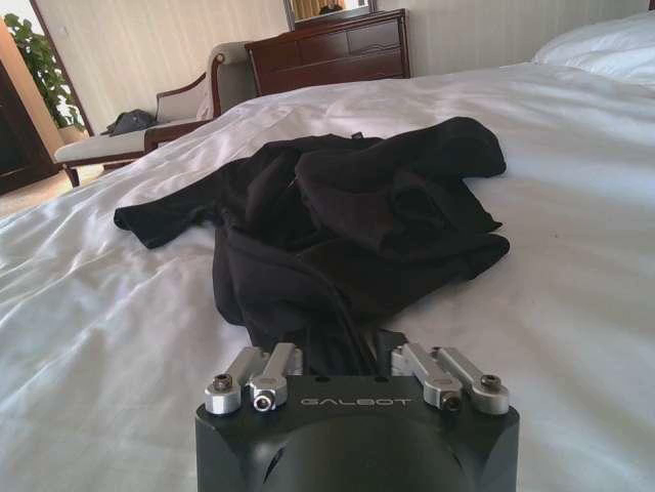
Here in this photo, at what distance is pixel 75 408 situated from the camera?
0.834 feet

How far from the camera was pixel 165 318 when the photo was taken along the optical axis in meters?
0.33

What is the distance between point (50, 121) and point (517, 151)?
17.911 feet

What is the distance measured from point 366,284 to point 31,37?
211.91 inches

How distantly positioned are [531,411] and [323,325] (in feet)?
0.40

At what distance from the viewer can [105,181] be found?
0.78 meters

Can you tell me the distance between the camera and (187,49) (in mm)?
3512

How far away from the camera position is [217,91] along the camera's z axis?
9.423 ft

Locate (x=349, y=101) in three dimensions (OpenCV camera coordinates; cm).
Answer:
(6.8, -37.1, 101.5)

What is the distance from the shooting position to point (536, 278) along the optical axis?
287 millimetres

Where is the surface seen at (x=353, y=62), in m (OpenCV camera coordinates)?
(0.218, -1.312, 2.810)

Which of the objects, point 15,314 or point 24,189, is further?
point 24,189

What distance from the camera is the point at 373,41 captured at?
8.936 ft

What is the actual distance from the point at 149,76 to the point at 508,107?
12.604 ft

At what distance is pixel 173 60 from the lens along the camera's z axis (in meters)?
3.59

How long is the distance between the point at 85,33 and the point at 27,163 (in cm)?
162.7

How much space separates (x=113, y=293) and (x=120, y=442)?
0.634 feet

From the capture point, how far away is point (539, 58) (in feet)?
4.31

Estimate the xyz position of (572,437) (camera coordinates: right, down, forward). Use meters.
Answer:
(0.116, 0.087, 0.183)

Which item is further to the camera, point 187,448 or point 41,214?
point 41,214

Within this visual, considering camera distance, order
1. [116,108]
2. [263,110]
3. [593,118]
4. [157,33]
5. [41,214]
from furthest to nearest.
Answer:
[116,108] → [157,33] → [263,110] → [41,214] → [593,118]

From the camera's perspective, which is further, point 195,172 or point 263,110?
point 263,110

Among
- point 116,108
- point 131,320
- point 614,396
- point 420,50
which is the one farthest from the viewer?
point 116,108
